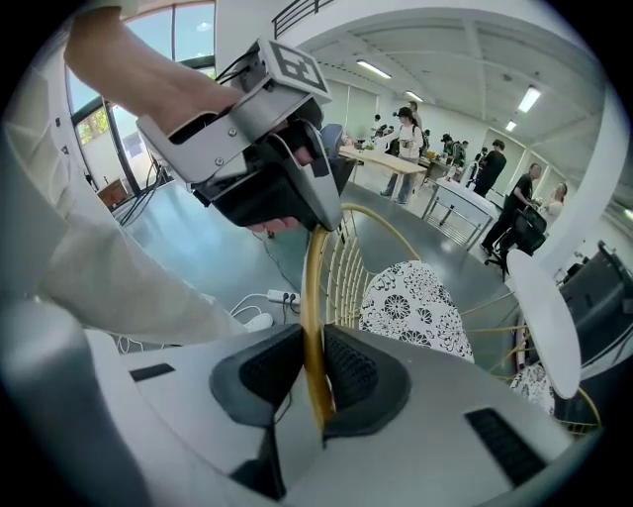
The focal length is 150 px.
in the picture how much farther away the point at (395,205) is than the point at (315,129)
Give it in centimeters.
Answer:
by 172cm
Of the point at (216,229) and the point at (291,296), which has the smaller depth?
Answer:
The closer one is the point at (291,296).
Give the depth of the point at (235,244) relative to the camera. Give it in centimeters.
Answer:
The point at (235,244) sits about 124cm away.
Could you figure out which of the point at (195,283) and the point at (448,199) is farther away?
Answer:
It's the point at (448,199).
Please determine how far apart the point at (395,205) and the point at (216,229) are. Give it in centimeters.
Answer:
~220cm
